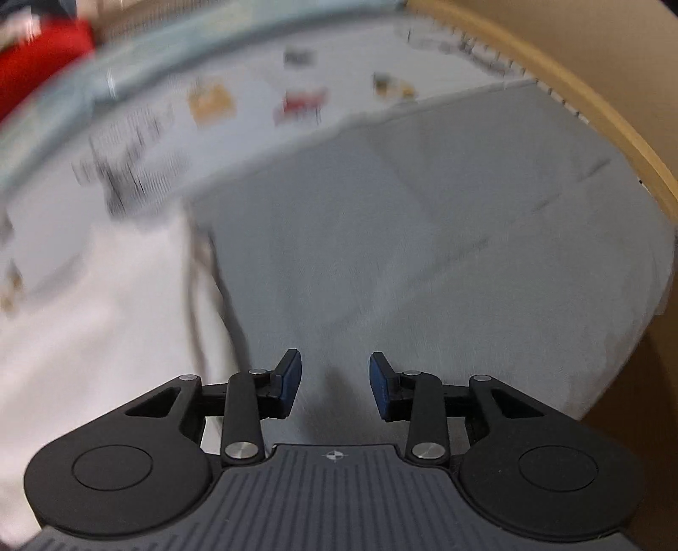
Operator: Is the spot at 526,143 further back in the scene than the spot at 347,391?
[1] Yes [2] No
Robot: 1
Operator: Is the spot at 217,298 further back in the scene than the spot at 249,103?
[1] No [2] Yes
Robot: 1
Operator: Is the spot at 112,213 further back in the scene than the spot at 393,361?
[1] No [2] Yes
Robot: 2
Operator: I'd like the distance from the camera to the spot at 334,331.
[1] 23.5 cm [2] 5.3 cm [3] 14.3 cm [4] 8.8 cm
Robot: 1
